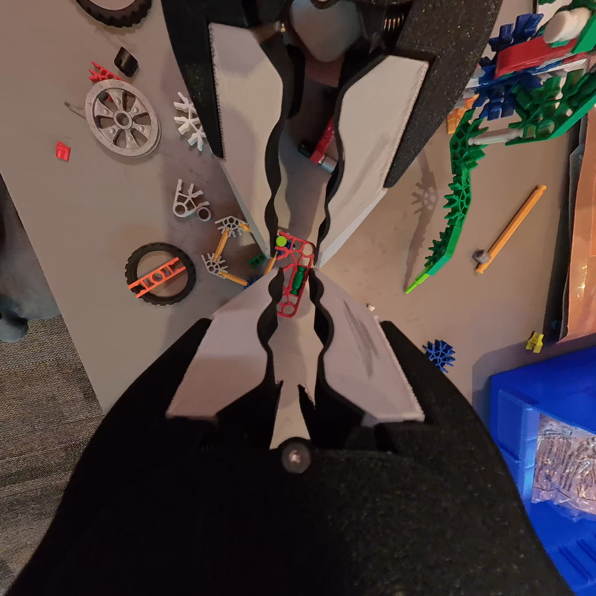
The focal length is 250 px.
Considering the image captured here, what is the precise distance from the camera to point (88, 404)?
909 millimetres

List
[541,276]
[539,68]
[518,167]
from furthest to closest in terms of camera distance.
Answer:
[541,276], [518,167], [539,68]

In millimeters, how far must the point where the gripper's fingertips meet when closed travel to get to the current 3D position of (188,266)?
83

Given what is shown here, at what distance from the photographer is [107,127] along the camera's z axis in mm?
151

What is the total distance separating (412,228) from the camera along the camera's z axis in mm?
206

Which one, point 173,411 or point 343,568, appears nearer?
point 343,568

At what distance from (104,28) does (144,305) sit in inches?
6.56

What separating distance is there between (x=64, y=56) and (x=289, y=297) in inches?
7.51

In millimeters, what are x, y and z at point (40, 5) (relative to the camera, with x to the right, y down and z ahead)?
(-141, -161, 138)

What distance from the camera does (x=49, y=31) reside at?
0.462 ft

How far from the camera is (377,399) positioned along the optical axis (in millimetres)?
67

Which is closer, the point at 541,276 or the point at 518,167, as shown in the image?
the point at 518,167

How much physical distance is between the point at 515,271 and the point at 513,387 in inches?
4.25

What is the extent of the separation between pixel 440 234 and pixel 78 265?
0.259 meters

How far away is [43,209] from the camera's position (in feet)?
0.527

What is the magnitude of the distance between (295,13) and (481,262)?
218 mm

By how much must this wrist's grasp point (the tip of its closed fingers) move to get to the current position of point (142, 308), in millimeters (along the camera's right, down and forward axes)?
(-116, 22, 33)

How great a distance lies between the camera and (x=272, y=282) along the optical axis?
12.1 centimetres

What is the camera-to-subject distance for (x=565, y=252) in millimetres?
237

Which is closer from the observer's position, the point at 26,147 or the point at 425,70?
the point at 425,70

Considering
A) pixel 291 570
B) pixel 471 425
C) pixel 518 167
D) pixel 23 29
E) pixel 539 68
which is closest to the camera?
pixel 291 570

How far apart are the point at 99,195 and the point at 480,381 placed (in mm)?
368

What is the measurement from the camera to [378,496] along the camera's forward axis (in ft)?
0.151

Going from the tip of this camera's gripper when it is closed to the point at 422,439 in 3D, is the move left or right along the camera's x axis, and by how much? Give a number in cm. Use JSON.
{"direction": "right", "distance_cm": 2.9}

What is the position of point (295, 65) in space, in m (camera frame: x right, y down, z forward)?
(-0.001, -0.101, 0.108)

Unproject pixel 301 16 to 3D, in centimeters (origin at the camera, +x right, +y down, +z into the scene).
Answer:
(0.1, -9.9, 8.8)

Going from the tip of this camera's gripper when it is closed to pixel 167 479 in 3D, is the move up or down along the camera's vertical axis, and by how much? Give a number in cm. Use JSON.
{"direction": "down", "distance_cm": 5.0}
